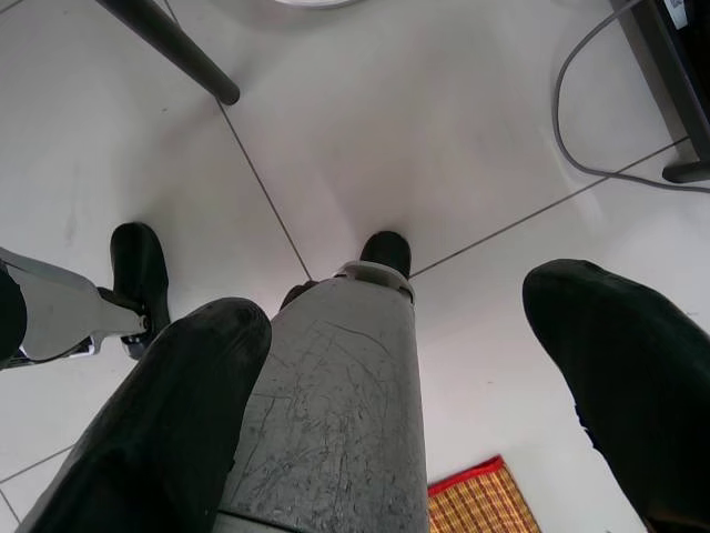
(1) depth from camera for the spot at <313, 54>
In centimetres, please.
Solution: 60.2 centimeters.
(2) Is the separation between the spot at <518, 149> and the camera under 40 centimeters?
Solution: Nope.
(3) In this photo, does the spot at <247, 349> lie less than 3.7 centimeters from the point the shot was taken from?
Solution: Nope.
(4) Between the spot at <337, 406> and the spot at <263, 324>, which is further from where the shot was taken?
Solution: The spot at <337, 406>.
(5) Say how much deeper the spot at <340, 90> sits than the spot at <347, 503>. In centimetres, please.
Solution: 49.9 centimeters.
